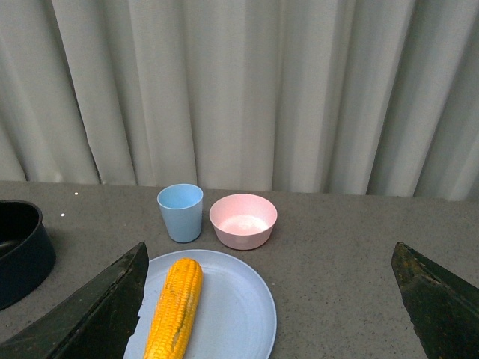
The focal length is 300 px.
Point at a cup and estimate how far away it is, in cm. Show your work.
Location: (180, 201)
Edges: (179, 184), (179, 241)
Size in pixels = 241 - 184 = 57 px
Actual size ≈ 10.3 cm
Depth = focal length × actual size / size in pixels = 300 × 10.3 / 57 = 54.2 cm
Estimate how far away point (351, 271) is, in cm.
47.2
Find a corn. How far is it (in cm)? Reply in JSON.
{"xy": [172, 324], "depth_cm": 33.8}
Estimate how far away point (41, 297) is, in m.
0.435
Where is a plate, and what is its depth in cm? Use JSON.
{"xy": [235, 321], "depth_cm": 39.0}
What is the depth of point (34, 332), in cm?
6.2
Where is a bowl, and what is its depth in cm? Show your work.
Location: (243, 218)
Edges: (211, 221), (275, 221)
Size in pixels = 275 - 211 = 64 px
Actual size ≈ 11.6 cm
Depth = focal length × actual size / size in pixels = 300 × 11.6 / 64 = 54.4 cm
